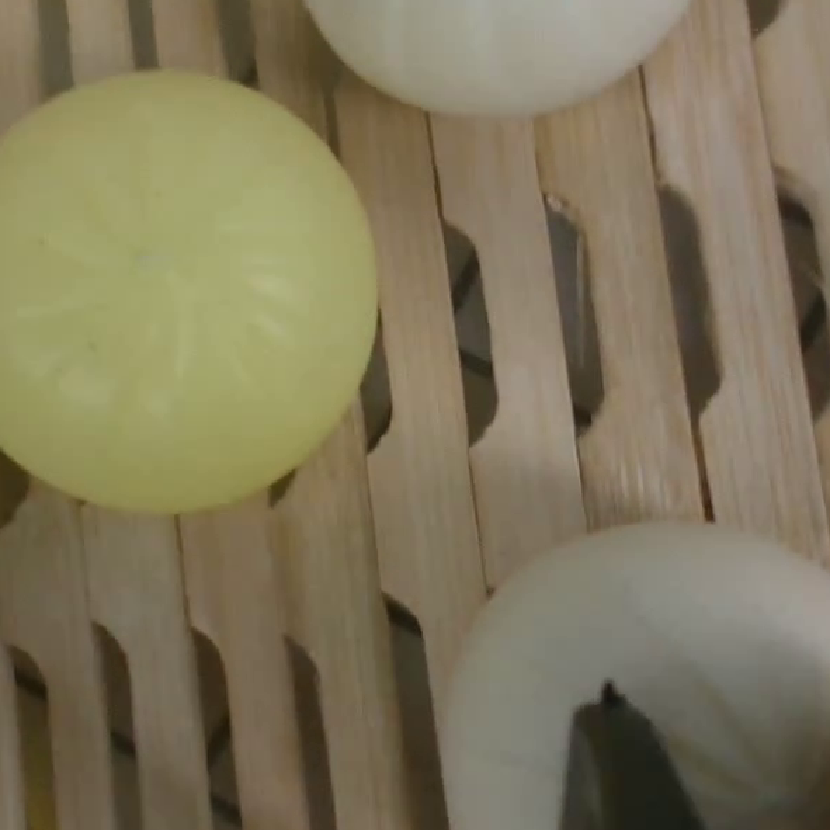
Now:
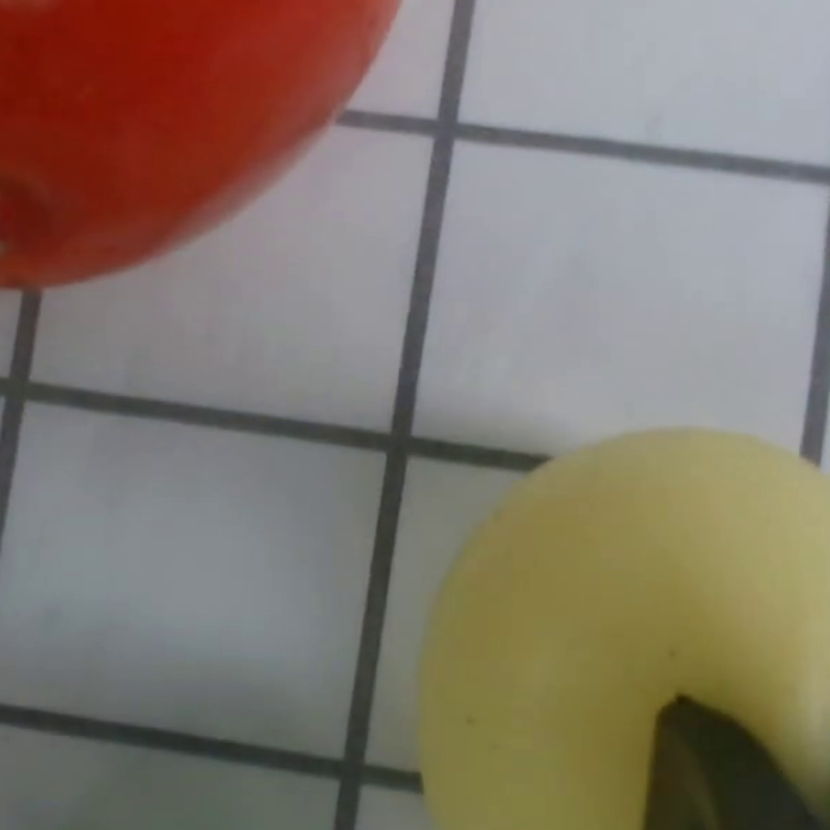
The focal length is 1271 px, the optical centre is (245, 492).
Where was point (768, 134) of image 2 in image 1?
out of view
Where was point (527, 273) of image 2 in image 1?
out of view
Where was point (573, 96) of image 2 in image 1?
out of view
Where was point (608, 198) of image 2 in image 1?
out of view
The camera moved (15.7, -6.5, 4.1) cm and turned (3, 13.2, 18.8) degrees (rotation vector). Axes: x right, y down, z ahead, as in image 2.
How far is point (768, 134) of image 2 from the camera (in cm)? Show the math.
In image 1: out of view, so can't triangulate
Depth ≈ 16.1 cm
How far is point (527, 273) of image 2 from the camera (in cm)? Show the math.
In image 1: out of view, so can't triangulate
Depth ≈ 16.1 cm
